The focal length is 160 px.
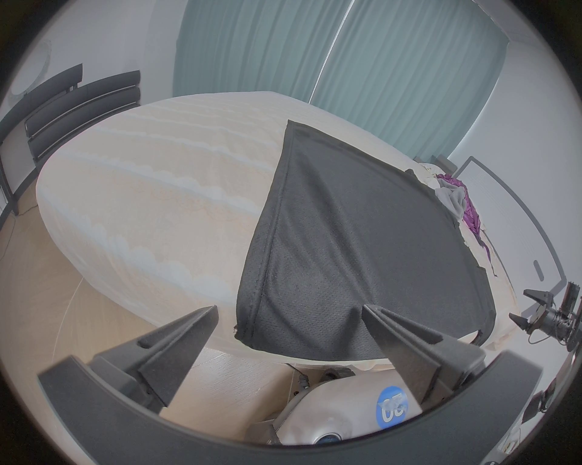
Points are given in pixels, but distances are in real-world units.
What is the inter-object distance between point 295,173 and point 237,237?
0.114m

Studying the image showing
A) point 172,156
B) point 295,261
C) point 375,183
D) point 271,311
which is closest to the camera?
point 271,311

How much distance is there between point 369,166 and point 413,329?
14.30 inches

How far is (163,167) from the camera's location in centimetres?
12.9

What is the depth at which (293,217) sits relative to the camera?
0.141 m

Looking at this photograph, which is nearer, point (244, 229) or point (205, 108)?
point (244, 229)

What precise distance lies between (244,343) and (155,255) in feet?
0.285

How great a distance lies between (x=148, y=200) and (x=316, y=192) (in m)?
0.167

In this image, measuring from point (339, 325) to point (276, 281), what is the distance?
2.21 inches

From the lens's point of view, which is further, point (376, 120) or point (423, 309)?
point (376, 120)

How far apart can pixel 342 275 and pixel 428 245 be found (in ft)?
0.679

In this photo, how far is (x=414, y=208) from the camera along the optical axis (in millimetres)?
281

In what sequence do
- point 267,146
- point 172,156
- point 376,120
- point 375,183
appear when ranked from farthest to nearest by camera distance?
point 376,120, point 375,183, point 267,146, point 172,156

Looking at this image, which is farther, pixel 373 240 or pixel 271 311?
pixel 373 240

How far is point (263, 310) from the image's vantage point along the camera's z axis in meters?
0.094

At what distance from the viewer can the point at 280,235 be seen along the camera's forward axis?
0.127 metres

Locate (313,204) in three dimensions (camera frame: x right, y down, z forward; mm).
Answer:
(24, -29, 159)

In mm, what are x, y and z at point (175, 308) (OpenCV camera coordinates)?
(-87, 57, 95)

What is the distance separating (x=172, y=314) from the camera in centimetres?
10.0

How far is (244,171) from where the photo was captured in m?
0.167

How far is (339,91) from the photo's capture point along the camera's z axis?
111.1 centimetres

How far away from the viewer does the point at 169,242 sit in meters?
0.097

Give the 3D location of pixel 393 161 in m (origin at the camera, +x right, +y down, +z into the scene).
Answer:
(0.429, -0.298, 0.552)
